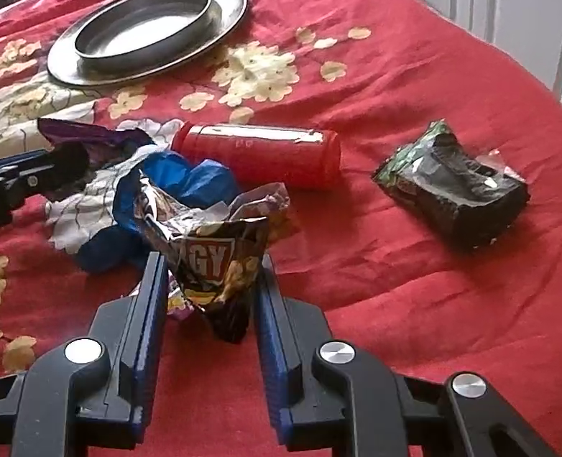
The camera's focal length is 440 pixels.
Can you tell how far the spot at pixel [139, 113] is from the camera?
a: 58.2 cm b: 28.9 cm
b
Find the distance between the spot at pixel [432, 447] and the camera.
a: 11.4 cm b: 7.8 cm
b
Check whether the distance from the camera to the spot at pixel [85, 246] exceeds 9.4 cm.
a: Yes b: No
a
Which is the far one, the spot at pixel [549, 269] or the spot at pixel [328, 211]?
a: the spot at pixel [328, 211] b: the spot at pixel [549, 269]
a
Which one's nearer, the spot at pixel [108, 192] or the spot at pixel [380, 243]?
a: the spot at pixel [380, 243] b: the spot at pixel [108, 192]
a
What's the length of the vector from the spot at pixel [432, 447] to the spot at pixel [108, 192]?
a: 11.5 cm b: 22.8 cm
b
I'd like to know the distance between the spot at pixel [85, 246] and the spot at pixel [139, 113].
a: 5.8 cm b: 12.0 cm c: 50.8 cm d: 24.7 cm
b
